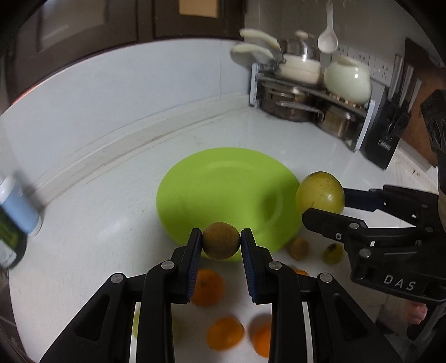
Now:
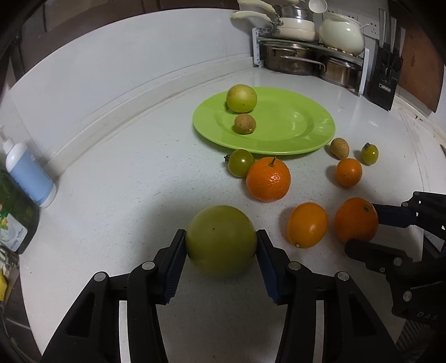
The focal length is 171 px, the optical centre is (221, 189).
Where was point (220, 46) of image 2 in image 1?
[216, 83]
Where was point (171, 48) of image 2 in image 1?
[160, 85]
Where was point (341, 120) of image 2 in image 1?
hidden
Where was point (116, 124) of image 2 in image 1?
[99, 164]
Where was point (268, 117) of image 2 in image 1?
[237, 194]
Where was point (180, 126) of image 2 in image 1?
[152, 189]
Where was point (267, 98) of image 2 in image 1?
[246, 164]
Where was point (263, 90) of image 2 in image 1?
[244, 152]
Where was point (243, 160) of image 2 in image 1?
hidden
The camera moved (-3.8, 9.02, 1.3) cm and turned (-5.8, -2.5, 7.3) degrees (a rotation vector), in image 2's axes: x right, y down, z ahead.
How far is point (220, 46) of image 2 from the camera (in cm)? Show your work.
In image 1: (216, 83)
Lens distortion: too large to triangulate
Depth ≈ 39.4 cm
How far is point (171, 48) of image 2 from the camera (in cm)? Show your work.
In image 1: (160, 85)
Lens distortion: too large to triangulate
Depth ≈ 30.3 cm
